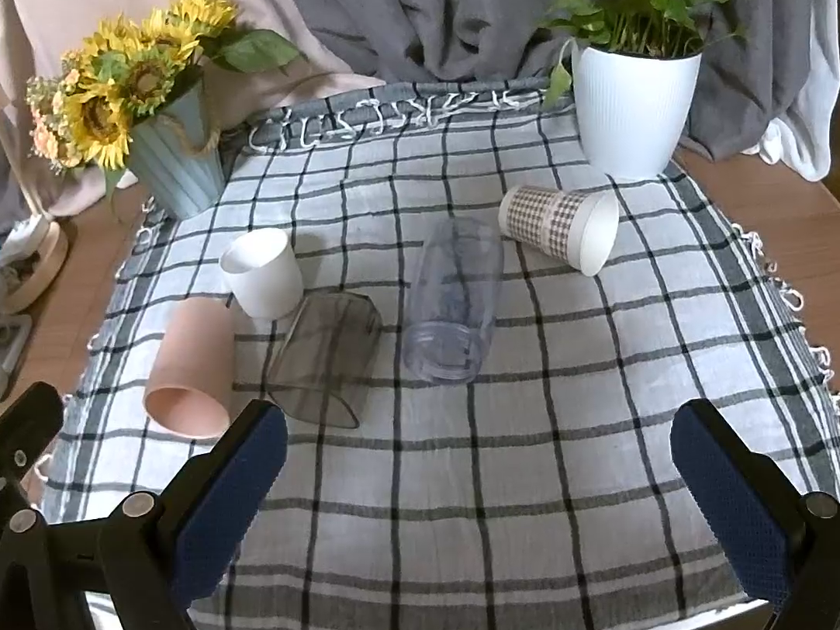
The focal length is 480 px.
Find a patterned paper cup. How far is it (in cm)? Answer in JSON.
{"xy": [560, 216], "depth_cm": 40.1}
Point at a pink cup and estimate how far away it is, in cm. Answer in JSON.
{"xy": [191, 363], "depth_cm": 31.6}
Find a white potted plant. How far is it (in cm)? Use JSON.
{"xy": [637, 107], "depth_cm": 44.7}
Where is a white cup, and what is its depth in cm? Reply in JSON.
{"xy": [263, 271], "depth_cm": 37.5}
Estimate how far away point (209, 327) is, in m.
0.353
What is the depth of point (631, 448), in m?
0.312
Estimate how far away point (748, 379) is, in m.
0.336
